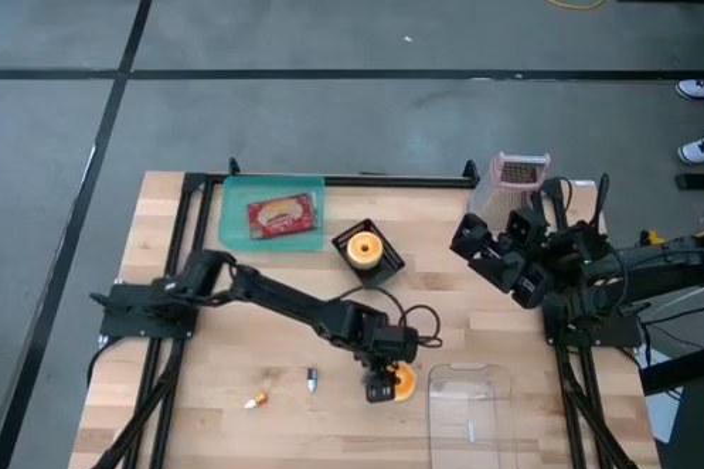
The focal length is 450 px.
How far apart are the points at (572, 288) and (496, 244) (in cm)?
15.7
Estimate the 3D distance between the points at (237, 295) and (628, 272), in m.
0.623
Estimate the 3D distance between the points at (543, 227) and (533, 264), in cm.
6.0
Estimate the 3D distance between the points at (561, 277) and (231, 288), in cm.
53.6
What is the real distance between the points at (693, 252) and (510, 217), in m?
0.284
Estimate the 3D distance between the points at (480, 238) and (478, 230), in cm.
1.4
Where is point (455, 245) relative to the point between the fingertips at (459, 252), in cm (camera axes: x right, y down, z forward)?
-0.2, -1.1, 2.2
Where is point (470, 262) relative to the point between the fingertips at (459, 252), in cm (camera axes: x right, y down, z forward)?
1.2, 1.4, -2.0
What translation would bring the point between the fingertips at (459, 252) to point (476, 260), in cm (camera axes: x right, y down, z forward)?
2.0, 1.0, -1.9
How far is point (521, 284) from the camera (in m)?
0.661
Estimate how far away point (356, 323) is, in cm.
75.8
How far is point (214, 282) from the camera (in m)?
0.730
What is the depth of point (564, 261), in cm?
68.8
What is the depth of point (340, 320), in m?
0.748
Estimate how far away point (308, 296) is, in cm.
73.7
